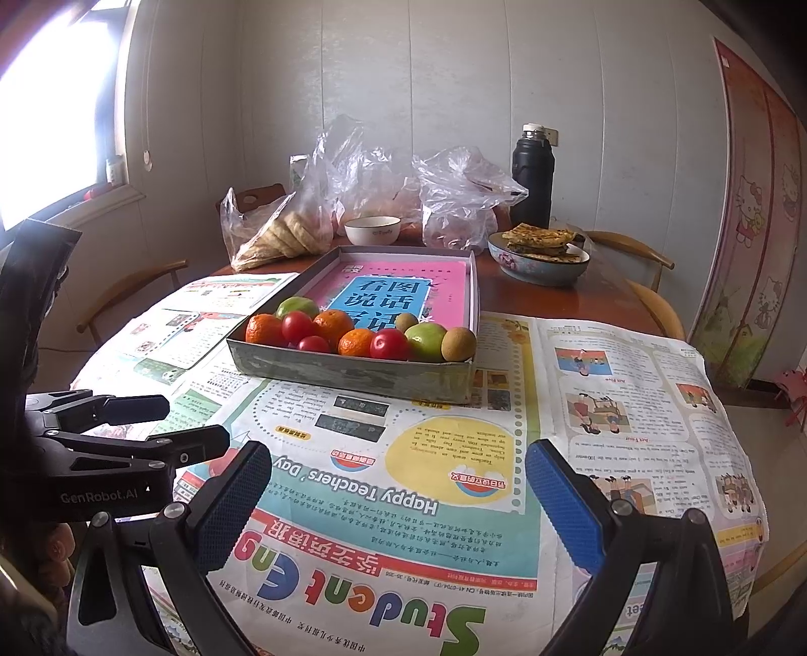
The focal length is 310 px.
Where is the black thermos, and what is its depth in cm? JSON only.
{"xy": [532, 177], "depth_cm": 57.0}
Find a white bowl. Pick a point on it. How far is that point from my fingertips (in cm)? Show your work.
Where the fingertips would meet: pixel (402, 438), depth ≈ 12.9 cm
White bowl: pixel (372, 230), depth ≈ 54.6 cm
Ahead = object depth − fingertip depth = 54.6 − 12.9 = 41.7 cm
Right of the fingertips ≈ -5.3 cm
Down from the fingertips ≈ -26.5 cm
Straight-line distance = √(ahead² + right² + down²) = √(41.7² + (-5.3)² + (-26.5)²) = 49.7 cm
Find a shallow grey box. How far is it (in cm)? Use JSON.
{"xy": [353, 376], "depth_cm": 24.5}
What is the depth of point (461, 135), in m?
0.99
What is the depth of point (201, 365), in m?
0.29
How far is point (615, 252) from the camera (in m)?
1.04
